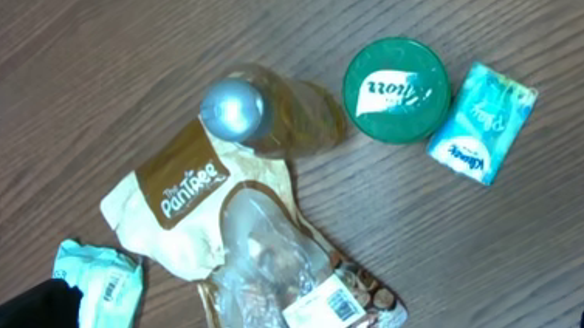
I'd like to know the width of the green-lidded jar. I need it in cm. Return JSON.
Answer:
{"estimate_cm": 6.4}
Which is nearer in depth, the teal wipes packet at (x=474, y=136) or the green-lidded jar? Return JSON.
Answer:
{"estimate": "green-lidded jar"}
